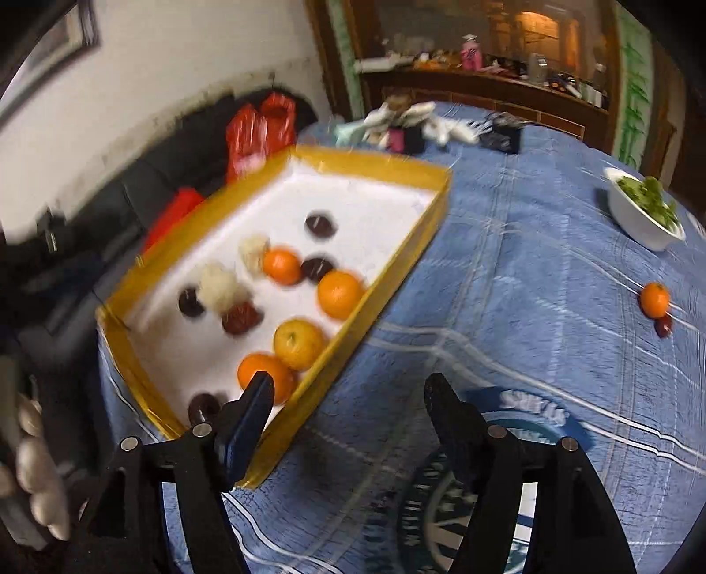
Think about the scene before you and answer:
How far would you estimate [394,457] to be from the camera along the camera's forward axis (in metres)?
0.132

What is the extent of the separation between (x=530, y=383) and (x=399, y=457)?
9.5cm

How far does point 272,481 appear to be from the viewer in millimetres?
131

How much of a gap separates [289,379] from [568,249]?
27.2 centimetres

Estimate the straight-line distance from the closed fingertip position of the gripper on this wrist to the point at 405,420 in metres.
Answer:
0.046

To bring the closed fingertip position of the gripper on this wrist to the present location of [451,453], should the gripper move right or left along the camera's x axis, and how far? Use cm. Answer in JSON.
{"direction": "right", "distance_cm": 3.1}

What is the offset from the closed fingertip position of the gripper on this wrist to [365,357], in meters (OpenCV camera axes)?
(0.009, -0.002, 0.045)

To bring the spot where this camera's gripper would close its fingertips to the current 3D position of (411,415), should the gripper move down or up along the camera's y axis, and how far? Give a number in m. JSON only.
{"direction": "down", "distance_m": 0.028}

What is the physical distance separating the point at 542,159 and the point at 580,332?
330mm

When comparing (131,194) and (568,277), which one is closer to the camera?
(568,277)

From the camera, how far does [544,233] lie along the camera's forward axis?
0.696 feet

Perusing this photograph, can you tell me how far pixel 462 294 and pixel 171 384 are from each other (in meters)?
0.238

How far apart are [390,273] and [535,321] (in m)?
0.115

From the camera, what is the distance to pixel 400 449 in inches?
5.30

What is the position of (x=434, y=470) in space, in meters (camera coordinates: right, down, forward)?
(0.047, 0.091, 0.123)

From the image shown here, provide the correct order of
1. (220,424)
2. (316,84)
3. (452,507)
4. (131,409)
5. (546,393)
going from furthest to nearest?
(316,84)
(131,409)
(546,393)
(452,507)
(220,424)

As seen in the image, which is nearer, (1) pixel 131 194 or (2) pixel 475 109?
(2) pixel 475 109

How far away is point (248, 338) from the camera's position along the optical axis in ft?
0.638

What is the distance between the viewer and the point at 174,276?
254mm

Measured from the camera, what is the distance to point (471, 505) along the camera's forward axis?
4.17 inches

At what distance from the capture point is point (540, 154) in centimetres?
31.8

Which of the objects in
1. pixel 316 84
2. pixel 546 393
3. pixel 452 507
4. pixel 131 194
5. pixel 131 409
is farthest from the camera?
pixel 316 84

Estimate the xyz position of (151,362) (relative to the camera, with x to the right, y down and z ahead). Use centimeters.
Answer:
(-17.6, 5.1, 19.1)

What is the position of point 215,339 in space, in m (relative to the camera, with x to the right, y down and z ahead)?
(-0.106, 0.028, 0.197)

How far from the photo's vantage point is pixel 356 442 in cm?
14.1

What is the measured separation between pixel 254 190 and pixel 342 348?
258mm

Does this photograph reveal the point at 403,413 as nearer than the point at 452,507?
No
